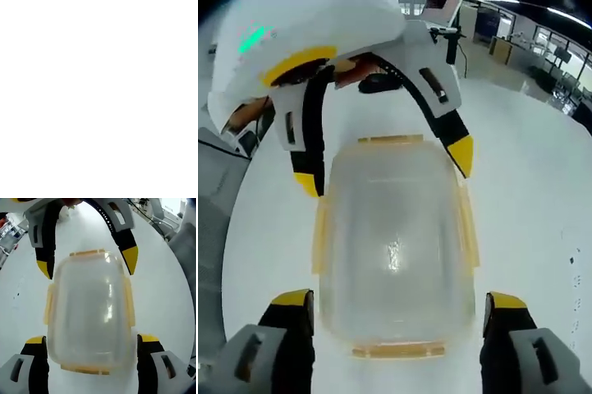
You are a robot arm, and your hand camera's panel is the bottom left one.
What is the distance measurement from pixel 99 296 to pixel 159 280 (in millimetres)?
156

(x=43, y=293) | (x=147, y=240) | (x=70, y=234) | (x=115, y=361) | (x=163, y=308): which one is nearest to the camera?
(x=115, y=361)

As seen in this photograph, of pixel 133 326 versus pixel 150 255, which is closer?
pixel 133 326

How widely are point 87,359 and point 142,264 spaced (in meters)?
0.250

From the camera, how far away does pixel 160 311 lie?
0.153 m

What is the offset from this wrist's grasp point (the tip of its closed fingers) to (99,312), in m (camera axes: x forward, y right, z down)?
(0.037, 0.013, -0.019)

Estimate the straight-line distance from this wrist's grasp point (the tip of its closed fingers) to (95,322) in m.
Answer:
0.032

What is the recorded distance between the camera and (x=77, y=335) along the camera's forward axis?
0.486ft

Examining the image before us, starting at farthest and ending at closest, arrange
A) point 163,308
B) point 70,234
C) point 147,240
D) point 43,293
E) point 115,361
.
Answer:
1. point 70,234
2. point 147,240
3. point 43,293
4. point 163,308
5. point 115,361

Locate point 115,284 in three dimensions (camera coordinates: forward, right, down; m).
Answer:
(0.180, 0.037, -0.024)

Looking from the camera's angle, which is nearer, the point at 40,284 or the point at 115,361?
the point at 115,361

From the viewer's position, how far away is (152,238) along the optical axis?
233 mm

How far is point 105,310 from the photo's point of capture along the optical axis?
0.531ft

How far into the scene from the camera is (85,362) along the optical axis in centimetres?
12.6

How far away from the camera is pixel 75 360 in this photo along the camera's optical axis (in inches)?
5.08

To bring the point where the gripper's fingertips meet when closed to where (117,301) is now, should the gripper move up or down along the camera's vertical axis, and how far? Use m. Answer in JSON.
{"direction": "up", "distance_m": 0.041}

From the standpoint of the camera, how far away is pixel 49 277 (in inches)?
5.17

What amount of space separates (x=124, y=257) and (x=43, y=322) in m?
0.212

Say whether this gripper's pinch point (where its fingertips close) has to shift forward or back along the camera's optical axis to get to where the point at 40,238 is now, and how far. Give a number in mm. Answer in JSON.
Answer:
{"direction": "back", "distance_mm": 51}

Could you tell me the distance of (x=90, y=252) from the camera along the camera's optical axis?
22.3 cm

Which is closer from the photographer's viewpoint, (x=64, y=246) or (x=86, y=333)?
(x=86, y=333)

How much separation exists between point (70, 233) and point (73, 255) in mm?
166

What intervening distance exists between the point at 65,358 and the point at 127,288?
7.78 inches

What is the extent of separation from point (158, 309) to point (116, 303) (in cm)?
9.8

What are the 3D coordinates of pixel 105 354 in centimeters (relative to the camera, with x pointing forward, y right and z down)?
(13.2, 1.6, 10.6)

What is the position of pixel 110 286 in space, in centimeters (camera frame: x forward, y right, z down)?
(17.8, 2.5, -2.0)

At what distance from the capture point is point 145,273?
0.610ft
